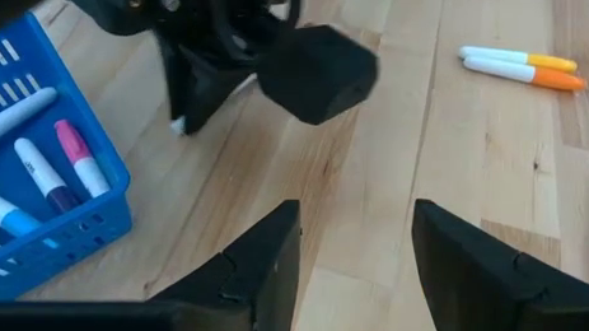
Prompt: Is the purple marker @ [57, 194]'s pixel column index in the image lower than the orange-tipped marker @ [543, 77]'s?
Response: Yes.

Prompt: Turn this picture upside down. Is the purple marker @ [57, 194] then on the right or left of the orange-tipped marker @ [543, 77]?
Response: Right.

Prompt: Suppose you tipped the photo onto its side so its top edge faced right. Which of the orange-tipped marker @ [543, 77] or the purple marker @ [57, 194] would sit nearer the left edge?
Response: The purple marker.

